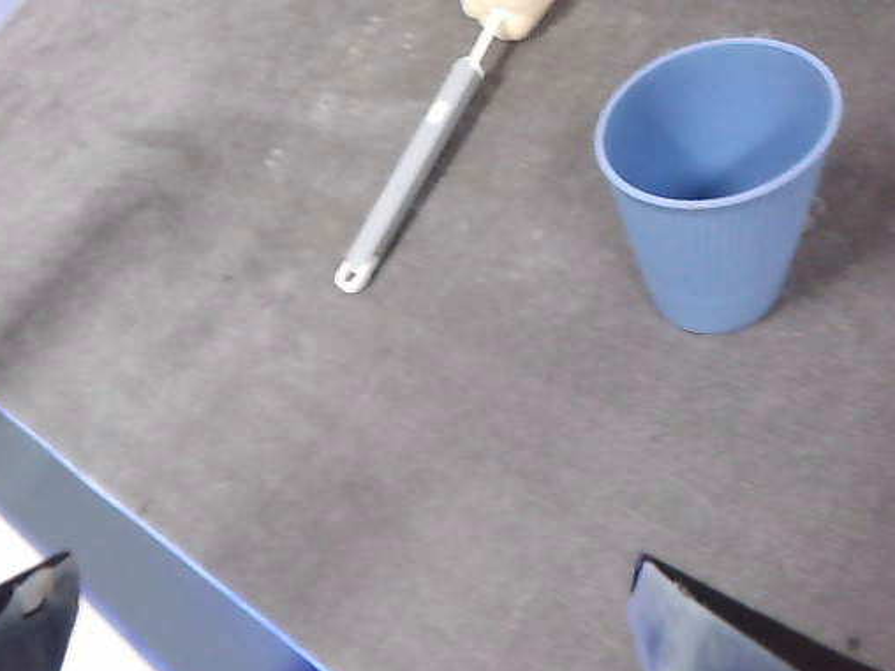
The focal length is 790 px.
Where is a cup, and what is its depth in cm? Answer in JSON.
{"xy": [716, 140], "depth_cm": 34.3}
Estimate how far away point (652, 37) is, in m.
0.46
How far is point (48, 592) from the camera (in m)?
0.10
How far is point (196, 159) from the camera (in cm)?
58.2
